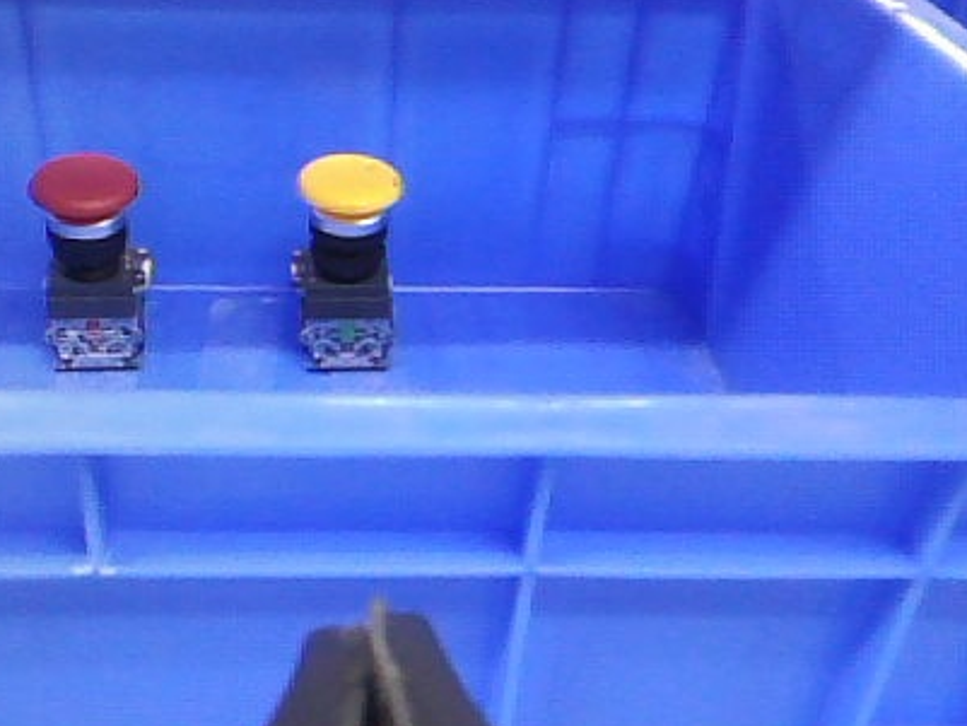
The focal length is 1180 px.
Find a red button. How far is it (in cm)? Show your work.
Pixel: (83, 189)
Edge pixels: (30, 188), (138, 188)
Apparent size = 138 - 30 = 108 px
Actual size: about 3.5 cm
Depth = focal length * actual size / apparent size = 1180 * 3.5 / 108 = 38.2 cm
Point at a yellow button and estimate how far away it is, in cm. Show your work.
Pixel: (346, 184)
Edge pixels: (300, 186), (401, 186)
Apparent size = 401 - 300 = 101 px
Actual size: about 3.4 cm
Depth = focal length * actual size / apparent size = 1180 * 3.4 / 101 = 39.7 cm
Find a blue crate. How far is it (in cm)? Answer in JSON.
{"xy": [731, 459], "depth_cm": 17.0}
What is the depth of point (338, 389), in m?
0.42
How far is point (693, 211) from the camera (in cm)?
45.3
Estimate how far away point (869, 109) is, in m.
0.33
